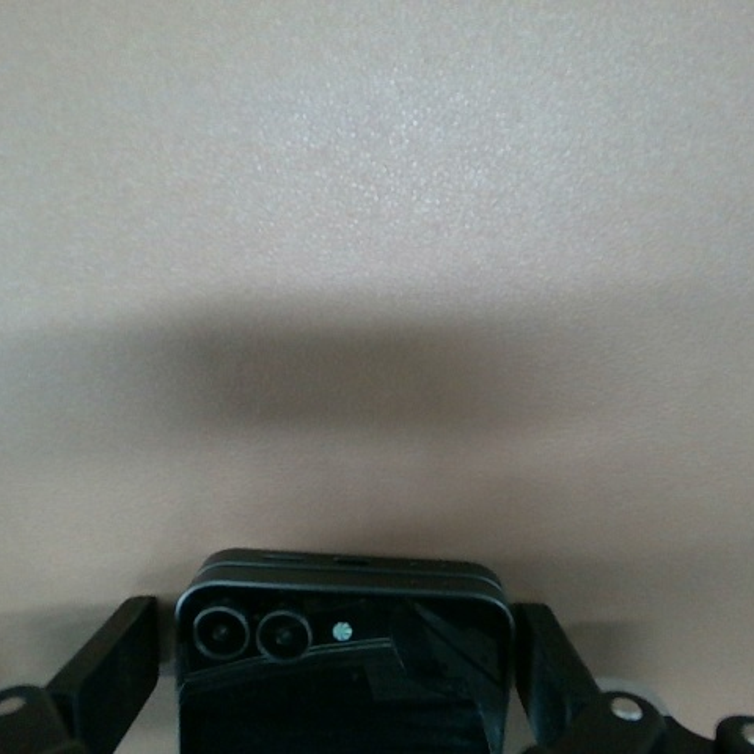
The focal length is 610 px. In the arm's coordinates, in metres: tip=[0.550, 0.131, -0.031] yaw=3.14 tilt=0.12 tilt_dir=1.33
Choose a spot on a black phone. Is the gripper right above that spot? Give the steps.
Black phone: pixel (310, 652)
Where the gripper would land: (337, 614)
Offset right in the image ≈ -0.002 m
Offset up in the image ≈ 0.014 m (measured parallel to the ground, though from here the point appears below the landing spot)
Image right, in the arm's axes = (cos(yaw), sin(yaw)) = (cos(3.14), sin(3.14)) = (-1.000, 0.002)
Image up, in the arm's axes = (-sin(yaw), cos(yaw)) = (-0.002, -1.000)
Move = offset right * image right + offset up * image up = -0.002 * (-1.000, 0.002) + 0.014 * (-0.002, -1.000) = (0.002, -0.014) m
New position = tip + move = (0.550, 0.131) + (0.002, -0.014) = (0.552, 0.117) m
Distance to move = sqrt(0.002^2 + (-0.014)^2) = 0.014 m
Lined up (within 0.02 m)? 0.014 < 0.02, so yes
